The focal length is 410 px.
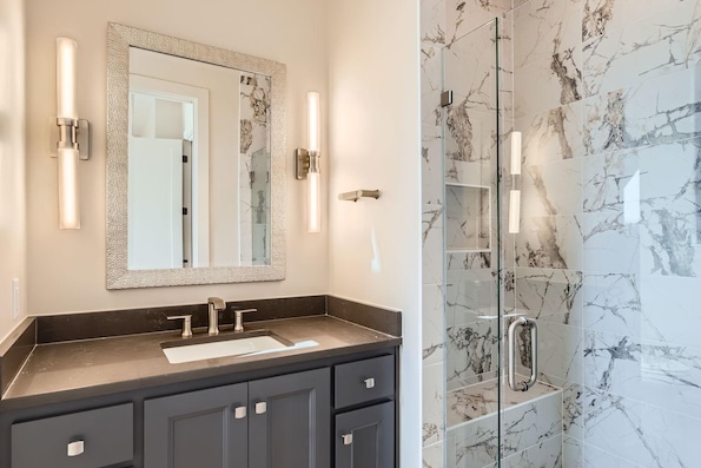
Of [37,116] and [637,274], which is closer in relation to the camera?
[37,116]

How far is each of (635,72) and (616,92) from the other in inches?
4.4

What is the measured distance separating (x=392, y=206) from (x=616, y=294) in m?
1.27

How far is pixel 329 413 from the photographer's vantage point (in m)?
1.55

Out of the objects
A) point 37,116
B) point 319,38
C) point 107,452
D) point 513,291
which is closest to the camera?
point 107,452

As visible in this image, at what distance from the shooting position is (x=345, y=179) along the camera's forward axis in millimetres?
2085

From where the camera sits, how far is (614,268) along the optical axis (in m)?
2.06

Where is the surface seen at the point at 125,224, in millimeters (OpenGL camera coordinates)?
(-941, 39, -1742)

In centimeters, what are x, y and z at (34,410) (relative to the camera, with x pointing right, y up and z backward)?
(-84, -47, -110)

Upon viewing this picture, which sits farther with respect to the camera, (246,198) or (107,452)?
(246,198)

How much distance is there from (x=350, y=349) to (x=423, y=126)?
0.92 meters

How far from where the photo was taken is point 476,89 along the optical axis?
170 cm

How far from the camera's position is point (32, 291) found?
62.4 inches

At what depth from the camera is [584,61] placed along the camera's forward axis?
7.12 ft

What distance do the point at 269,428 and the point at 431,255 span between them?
87 centimetres

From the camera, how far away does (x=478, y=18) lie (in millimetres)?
2446

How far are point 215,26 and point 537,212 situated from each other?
1764 mm

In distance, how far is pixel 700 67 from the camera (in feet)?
5.77

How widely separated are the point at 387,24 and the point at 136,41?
1.07 metres

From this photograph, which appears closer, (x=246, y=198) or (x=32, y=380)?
(x=32, y=380)

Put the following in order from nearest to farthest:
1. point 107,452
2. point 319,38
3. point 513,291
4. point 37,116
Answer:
1. point 107,452
2. point 37,116
3. point 513,291
4. point 319,38

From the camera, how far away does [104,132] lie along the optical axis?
5.61ft

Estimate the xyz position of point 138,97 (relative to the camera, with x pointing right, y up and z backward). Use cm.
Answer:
(-90, 58, -178)
